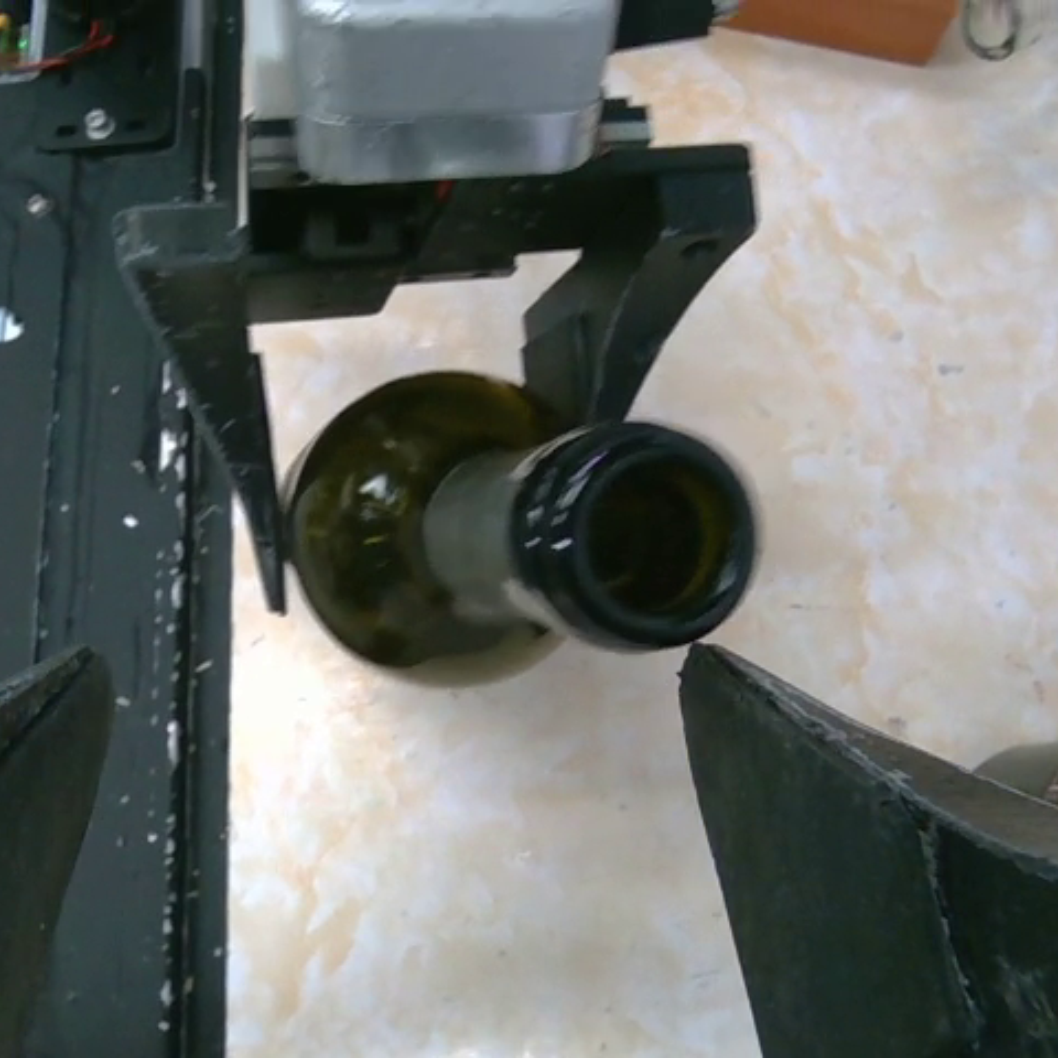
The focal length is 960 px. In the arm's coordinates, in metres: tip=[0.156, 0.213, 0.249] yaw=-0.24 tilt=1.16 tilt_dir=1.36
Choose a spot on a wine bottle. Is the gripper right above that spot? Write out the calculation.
Wine bottle: at (494, 530)
Going straight down, the gripper lands at: (445, 759)
Gap right in the picture ≈ 0.015 m
Gap up in the picture ≈ 0.015 m
Picture right, in the arm's axes = (cos(yaw), sin(yaw)) = (cos(-0.24), sin(-0.24)) = (0.971, -0.238)
Picture up, in the arm's axes = (-sin(yaw), cos(yaw)) = (0.238, 0.971)
Move = gap right * picture right + gap up * picture up = 0.015 * (0.971, -0.238) + 0.015 * (0.238, 0.971) = (0.018, 0.011) m
New position = tip + move = (0.156, 0.213) + (0.018, 0.011) = (0.174, 0.224) m
Length of the move = sqrt(0.018^2 + 0.011^2) = 0.021 m
Lined up (within 0.02 m)? 0.021 >= 0.02, so no
